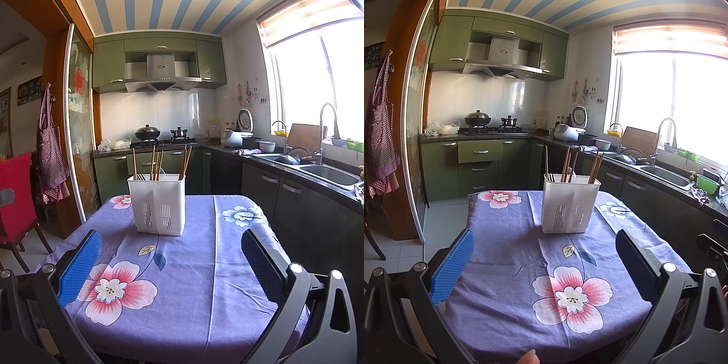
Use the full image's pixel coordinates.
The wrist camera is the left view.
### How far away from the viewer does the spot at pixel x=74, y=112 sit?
131 centimetres

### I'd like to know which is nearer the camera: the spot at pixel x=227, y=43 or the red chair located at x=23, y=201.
The red chair located at x=23, y=201

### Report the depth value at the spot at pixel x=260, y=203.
104 centimetres

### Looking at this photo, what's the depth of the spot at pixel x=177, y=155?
197 centimetres

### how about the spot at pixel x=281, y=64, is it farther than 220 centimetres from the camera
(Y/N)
N

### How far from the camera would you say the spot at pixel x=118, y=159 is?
184 centimetres

